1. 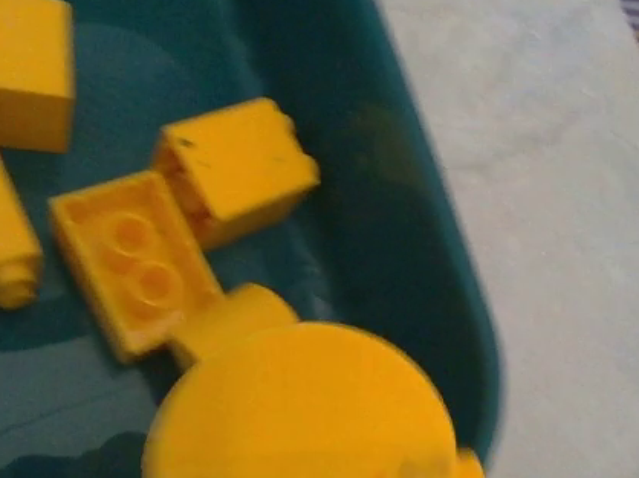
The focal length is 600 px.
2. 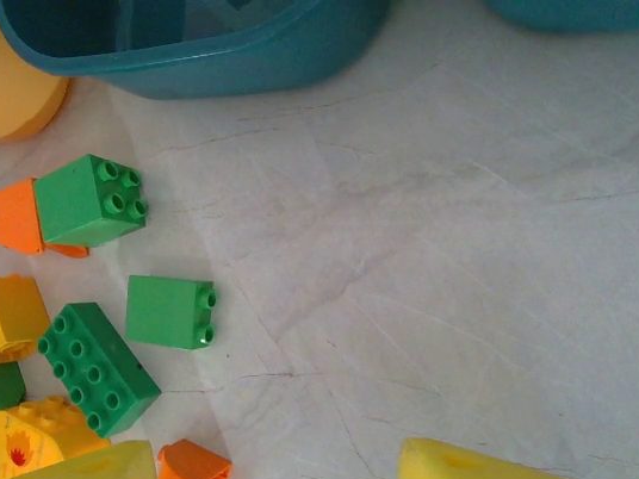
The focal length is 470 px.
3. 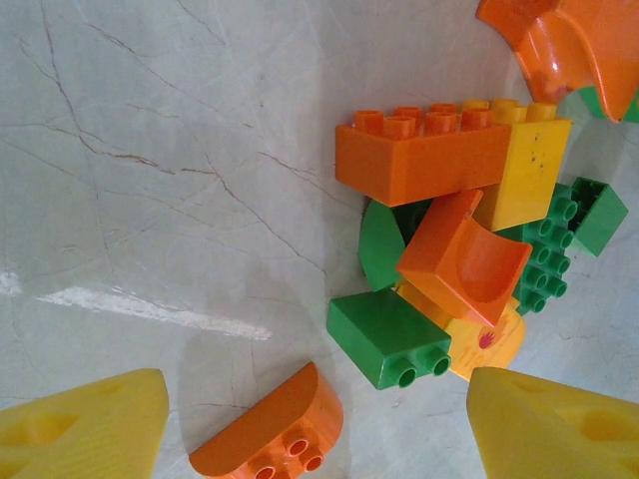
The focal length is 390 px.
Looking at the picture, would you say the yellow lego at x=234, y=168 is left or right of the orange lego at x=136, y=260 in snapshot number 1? right
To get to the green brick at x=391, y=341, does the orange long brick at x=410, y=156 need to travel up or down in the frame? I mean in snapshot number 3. down
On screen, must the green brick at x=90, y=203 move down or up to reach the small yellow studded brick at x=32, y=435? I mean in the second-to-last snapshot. down
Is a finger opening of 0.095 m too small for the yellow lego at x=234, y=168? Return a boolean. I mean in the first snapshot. false
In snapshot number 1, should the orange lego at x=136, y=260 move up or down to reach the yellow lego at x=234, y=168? up
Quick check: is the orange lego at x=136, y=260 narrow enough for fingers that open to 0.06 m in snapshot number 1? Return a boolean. true
